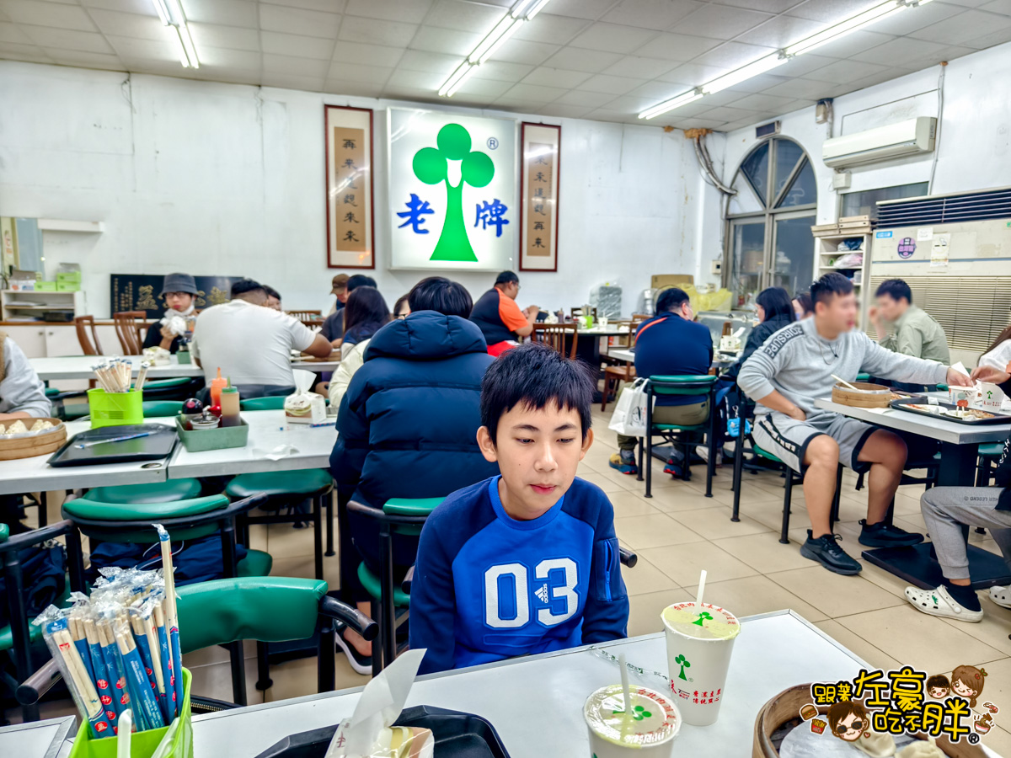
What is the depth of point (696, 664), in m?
0.81
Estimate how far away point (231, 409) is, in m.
2.25
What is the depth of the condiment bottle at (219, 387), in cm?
234.0
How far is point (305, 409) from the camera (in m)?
2.55
